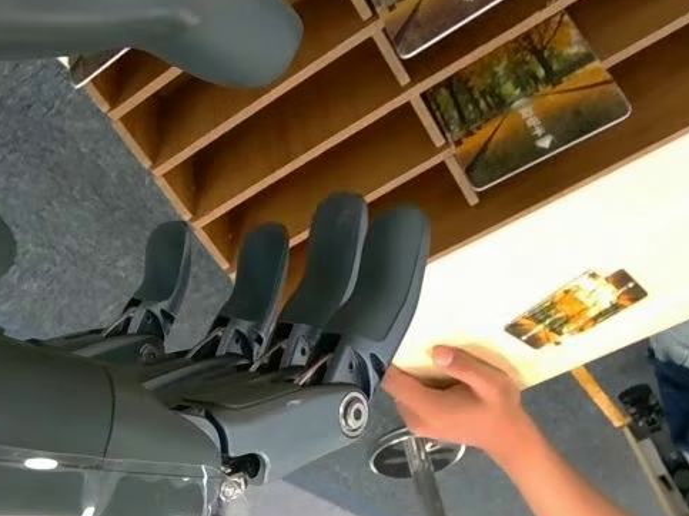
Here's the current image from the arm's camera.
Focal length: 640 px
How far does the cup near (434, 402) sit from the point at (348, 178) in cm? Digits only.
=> no cup in this image
In this image, is the cards near (547, 99) over 17 cm away from the camera? (yes/no)
=> yes
